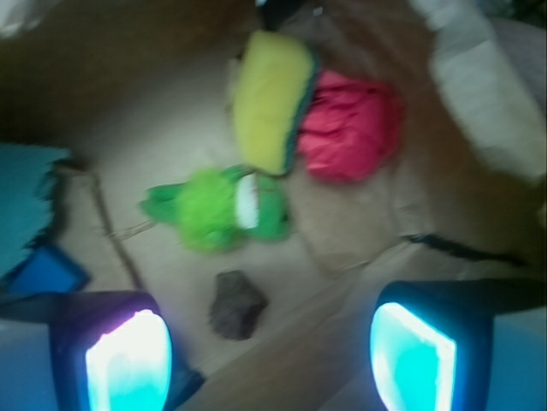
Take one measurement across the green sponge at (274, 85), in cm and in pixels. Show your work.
Actual size ≈ 6.3 cm
Endpoints: (249, 165), (290, 36)
Size in pixels = sqrt((290 - 249)^2 + (165 - 36)^2) = 135 px
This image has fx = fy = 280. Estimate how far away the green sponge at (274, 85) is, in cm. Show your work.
Distance = focal length * actual size / size in pixels = 280 * 6.3 / 135 = 13.1 cm
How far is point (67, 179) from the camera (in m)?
0.167
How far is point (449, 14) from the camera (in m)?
0.062
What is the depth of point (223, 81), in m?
0.175
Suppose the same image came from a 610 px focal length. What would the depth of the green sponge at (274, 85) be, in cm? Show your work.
Distance = focal length * actual size / size in pixels = 610 * 6.3 / 135 = 28.5 cm
